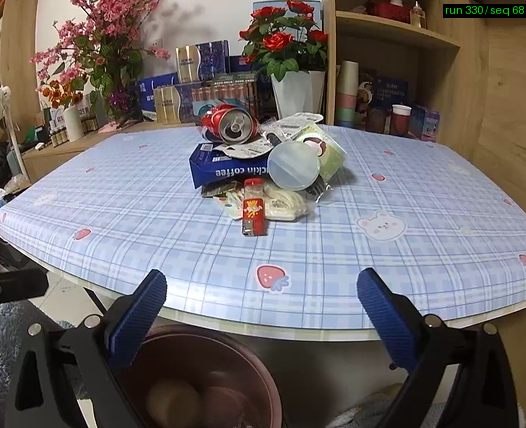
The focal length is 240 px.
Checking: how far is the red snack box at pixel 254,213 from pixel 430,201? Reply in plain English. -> I get 11 inches.
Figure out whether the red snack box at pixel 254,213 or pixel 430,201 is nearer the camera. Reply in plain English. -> The red snack box at pixel 254,213 is closest.
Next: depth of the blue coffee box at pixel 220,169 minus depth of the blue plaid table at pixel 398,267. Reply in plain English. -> The blue coffee box at pixel 220,169 is farther by 4 inches.
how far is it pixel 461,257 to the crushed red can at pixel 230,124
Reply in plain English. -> Roughly 14 inches.
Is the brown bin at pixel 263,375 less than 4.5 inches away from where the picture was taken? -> No.
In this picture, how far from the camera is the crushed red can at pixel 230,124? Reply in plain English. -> 13 inches, roughly.
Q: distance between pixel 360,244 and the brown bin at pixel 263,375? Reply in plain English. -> About 8 inches, straight-line.
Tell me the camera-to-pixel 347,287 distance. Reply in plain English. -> The camera is 8 inches from pixel 347,287.
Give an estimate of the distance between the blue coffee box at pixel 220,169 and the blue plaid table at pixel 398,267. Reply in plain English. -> ~9 inches
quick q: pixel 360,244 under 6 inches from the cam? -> No.
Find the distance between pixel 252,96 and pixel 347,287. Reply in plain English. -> About 26 inches.
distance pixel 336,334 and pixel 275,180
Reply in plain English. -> ~7 inches
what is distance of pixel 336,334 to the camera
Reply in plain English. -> Close to 7 inches.
